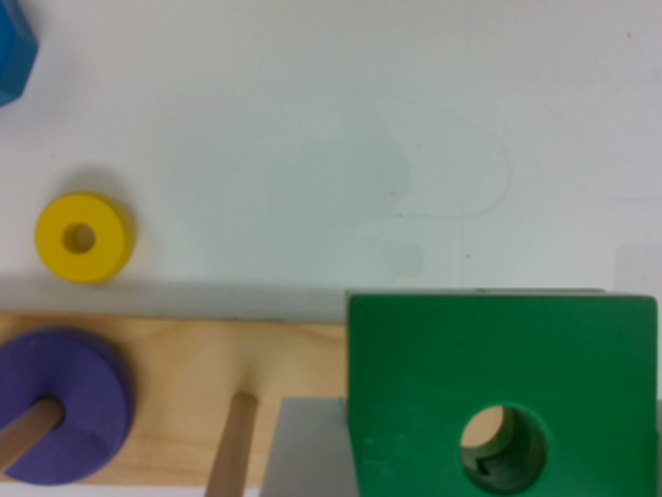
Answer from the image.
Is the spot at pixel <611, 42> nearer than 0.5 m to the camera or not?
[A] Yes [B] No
A

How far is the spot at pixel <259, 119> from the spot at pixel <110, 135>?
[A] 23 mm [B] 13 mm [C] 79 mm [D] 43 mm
C

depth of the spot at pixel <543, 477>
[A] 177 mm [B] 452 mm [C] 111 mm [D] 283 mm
C

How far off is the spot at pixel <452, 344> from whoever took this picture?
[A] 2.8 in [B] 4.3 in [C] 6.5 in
B

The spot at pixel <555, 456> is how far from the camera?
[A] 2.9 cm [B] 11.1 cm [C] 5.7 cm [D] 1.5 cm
B

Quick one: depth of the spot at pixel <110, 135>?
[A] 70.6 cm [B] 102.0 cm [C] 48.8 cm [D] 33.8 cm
D

